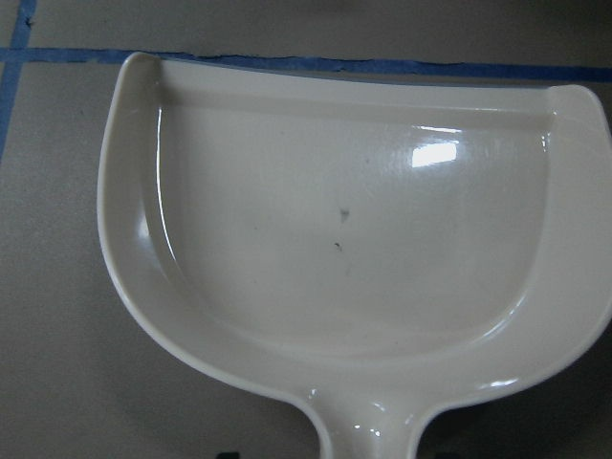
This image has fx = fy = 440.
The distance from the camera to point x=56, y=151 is 23.6 cm.
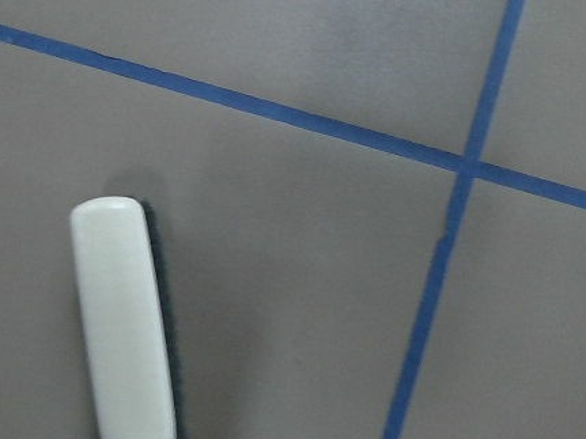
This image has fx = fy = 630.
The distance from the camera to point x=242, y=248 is 36.9 cm.
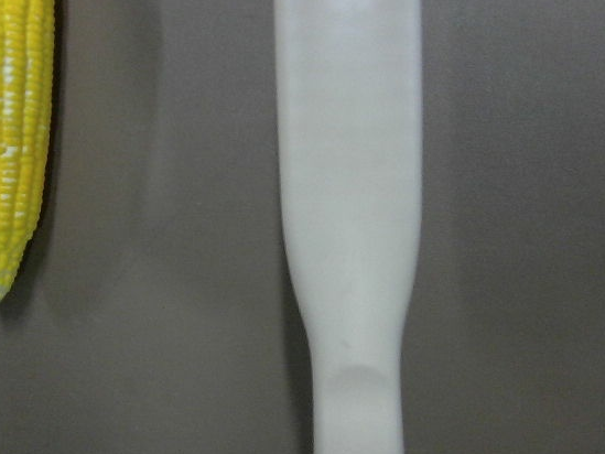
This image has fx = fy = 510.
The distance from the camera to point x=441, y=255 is 22.7 cm.
